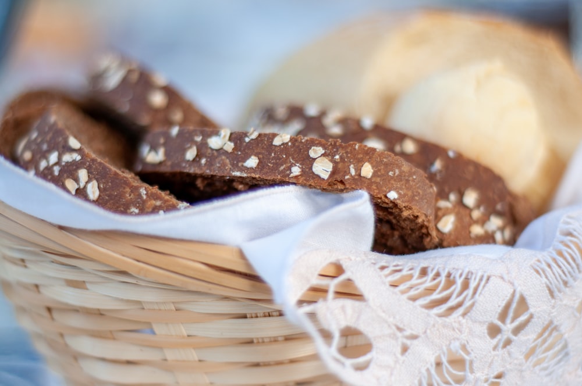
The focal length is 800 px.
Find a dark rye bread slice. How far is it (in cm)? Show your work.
Pixel: (301, 167)
Edge pixels: (142, 143), (433, 202)
Span in pixels = √((433 - 142)² + (202 - 143)²) = 297 px
Actual span ≈ 9.5 cm
Distance from the camera = focal length · actual span / span in pixels = 800 · 9.5 / 297 = 25.6 cm
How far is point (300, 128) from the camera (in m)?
0.297
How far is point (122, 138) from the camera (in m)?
0.333
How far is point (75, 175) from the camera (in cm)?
25.9
